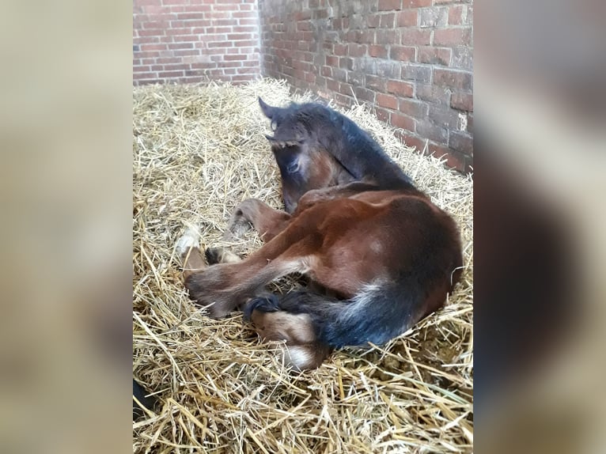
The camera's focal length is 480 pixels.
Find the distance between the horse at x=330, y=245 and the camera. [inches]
It's roughly 48.7 inches from the lens.
